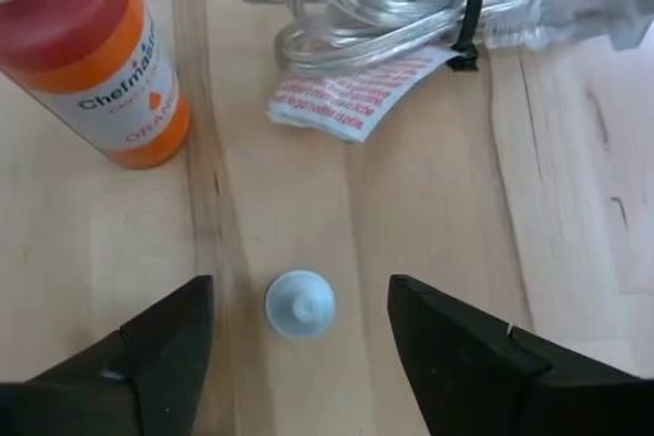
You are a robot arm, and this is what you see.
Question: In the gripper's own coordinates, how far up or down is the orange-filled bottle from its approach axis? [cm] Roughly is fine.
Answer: 6 centimetres up.

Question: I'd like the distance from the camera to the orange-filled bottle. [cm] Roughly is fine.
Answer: Around 8 centimetres.

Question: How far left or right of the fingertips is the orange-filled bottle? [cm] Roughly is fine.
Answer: 5 centimetres to the left.

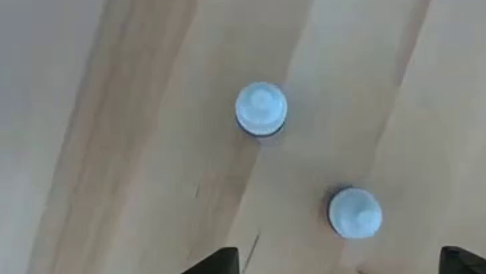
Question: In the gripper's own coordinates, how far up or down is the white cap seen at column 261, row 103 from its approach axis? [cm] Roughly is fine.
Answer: 4 centimetres up.

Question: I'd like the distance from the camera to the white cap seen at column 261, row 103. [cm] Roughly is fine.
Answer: Around 14 centimetres.

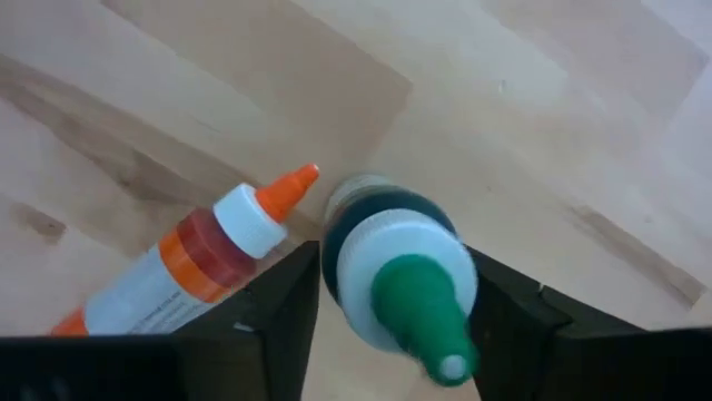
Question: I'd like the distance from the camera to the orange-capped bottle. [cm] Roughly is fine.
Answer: Around 13 centimetres.

